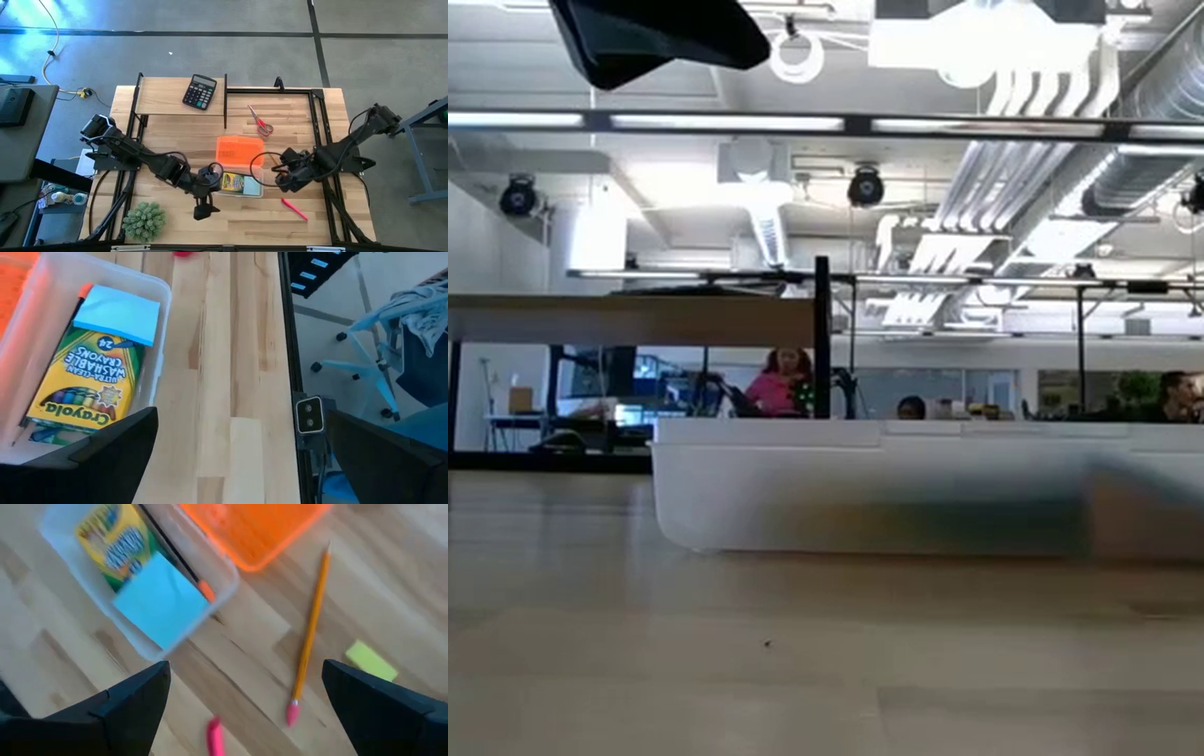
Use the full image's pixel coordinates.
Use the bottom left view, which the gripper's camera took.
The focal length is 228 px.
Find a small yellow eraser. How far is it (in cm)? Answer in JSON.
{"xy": [370, 661], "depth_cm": 23.7}
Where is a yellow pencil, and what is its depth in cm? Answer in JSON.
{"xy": [310, 630], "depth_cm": 24.2}
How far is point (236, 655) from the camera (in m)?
0.25
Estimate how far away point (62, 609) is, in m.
0.27
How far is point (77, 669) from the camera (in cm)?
27.0
